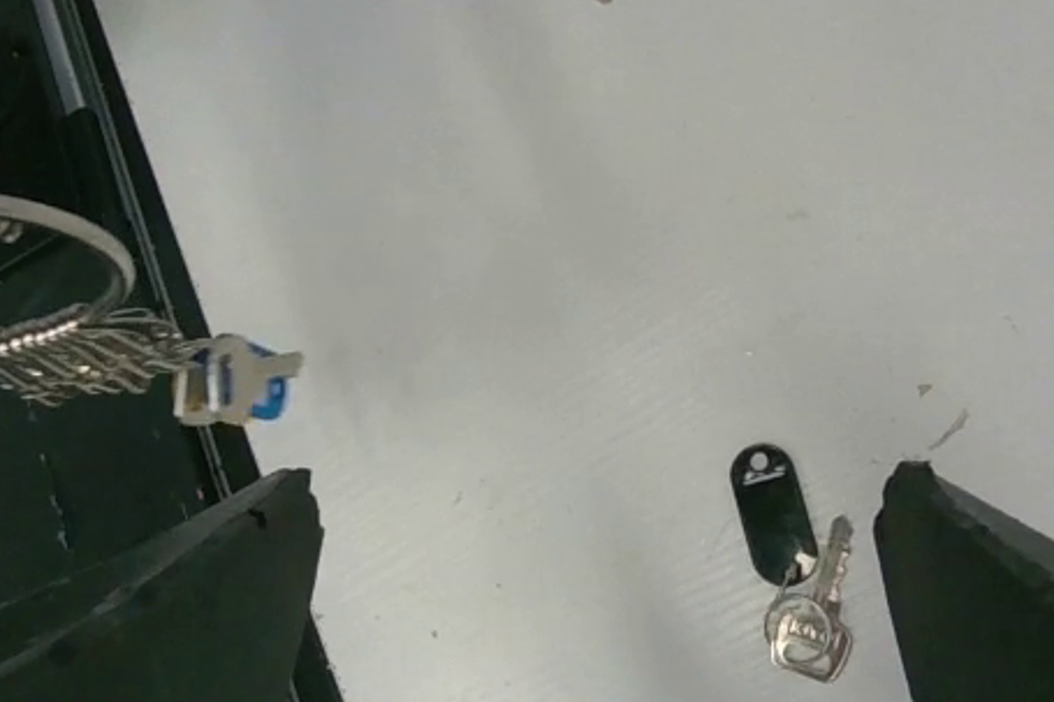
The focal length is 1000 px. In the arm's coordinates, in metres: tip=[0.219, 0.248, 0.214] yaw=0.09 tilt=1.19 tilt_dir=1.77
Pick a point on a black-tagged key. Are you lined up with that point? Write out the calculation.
Black-tagged key: pixel (765, 483)
Going straight down, the gripper lands at: (754, 588)
Error right in the picture ~ 0.006 m
Error up in the picture ~ 0.035 m
Picture right, in the arm's axes = (cos(yaw), sin(yaw)) = (cos(0.09), sin(0.09)) = (0.996, 0.090)
Picture up, in the arm's axes = (-sin(yaw), cos(yaw)) = (-0.090, 0.996)
Move = error right * picture right + error up * picture up = 0.006 * (0.996, 0.090) + 0.035 * (-0.090, 0.996) = (0.003, 0.035) m
Target = tip + move = (0.219, 0.248) + (0.003, 0.035) = (0.222, 0.283) m
Length of the move = sqrt(0.003**2 + 0.035**2) = 0.035 m
Lined up (within 0.02 m)? 0.035 >= 0.02, so no
